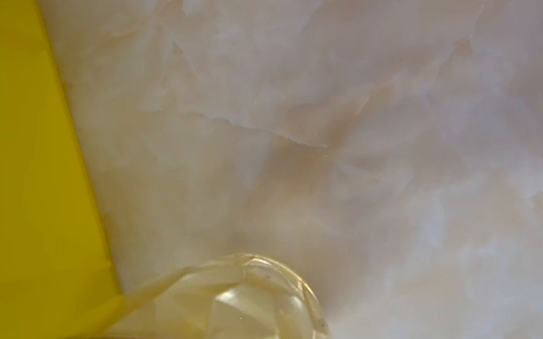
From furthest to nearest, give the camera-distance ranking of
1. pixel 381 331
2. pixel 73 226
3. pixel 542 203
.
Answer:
pixel 73 226, pixel 381 331, pixel 542 203

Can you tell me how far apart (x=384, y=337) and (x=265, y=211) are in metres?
0.074

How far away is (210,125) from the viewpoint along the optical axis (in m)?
0.209

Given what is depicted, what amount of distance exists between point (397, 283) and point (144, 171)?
0.127m

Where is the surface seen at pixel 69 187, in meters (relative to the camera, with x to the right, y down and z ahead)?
(-0.085, 0.009, 0.211)

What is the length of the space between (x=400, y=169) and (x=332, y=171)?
1.18 inches

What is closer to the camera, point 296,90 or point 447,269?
point 447,269

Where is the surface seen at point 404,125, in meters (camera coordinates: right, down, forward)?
(0.057, -0.018, 0.179)

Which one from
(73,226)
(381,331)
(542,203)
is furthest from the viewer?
(73,226)

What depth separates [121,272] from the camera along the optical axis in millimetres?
222

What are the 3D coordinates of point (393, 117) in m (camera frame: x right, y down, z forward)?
(0.052, -0.021, 0.181)

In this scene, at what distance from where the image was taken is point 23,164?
7.36 inches

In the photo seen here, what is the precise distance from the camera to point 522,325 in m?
0.159

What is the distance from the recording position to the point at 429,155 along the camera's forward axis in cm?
17.5

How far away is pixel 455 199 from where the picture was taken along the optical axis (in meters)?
0.170

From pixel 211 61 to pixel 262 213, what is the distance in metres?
0.069

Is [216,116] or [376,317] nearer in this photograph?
[376,317]

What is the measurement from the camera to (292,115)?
0.644ft

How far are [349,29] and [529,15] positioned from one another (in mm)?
73

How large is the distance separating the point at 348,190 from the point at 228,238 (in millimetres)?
59

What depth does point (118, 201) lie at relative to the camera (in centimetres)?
22.4

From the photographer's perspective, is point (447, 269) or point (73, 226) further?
point (73, 226)

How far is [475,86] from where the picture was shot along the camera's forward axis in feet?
0.557
